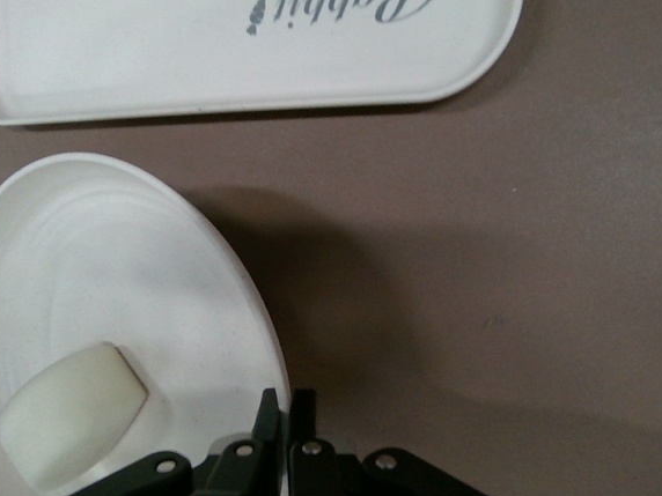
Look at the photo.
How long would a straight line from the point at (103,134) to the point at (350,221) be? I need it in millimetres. About 148 mm
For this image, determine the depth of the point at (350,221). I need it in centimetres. About 19.6 cm
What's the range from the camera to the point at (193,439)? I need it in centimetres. About 19.6 cm
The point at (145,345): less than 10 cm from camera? No
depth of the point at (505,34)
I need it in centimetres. About 16.3 cm
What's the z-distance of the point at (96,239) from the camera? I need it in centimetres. About 19.9 cm
